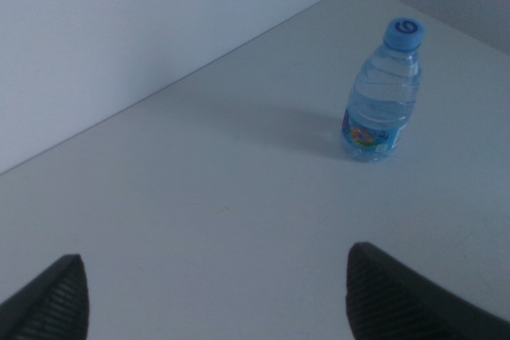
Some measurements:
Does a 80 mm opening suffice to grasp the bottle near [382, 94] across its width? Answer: yes
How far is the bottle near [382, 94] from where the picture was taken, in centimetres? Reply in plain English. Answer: Along the camera's viewing axis, the bottle near [382, 94] is 42.1 cm out.
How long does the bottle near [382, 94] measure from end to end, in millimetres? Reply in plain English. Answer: Judging from the image, the bottle near [382, 94] is about 160 mm long.
